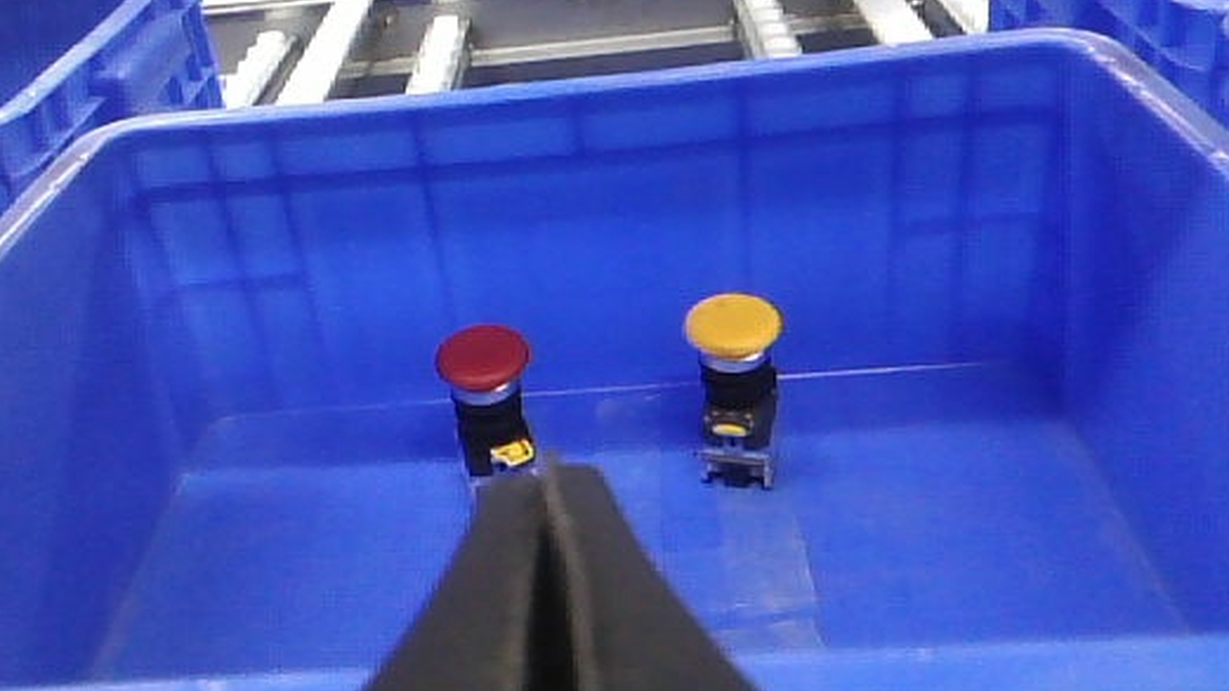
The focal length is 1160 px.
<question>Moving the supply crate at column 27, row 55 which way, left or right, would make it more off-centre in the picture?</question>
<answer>left</answer>
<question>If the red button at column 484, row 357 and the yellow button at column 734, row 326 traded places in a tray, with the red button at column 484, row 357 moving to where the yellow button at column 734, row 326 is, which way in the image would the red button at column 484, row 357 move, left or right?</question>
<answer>right</answer>
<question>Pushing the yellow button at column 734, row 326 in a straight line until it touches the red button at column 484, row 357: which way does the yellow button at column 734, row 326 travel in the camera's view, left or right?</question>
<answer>left</answer>
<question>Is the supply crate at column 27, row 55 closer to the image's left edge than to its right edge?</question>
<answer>yes</answer>
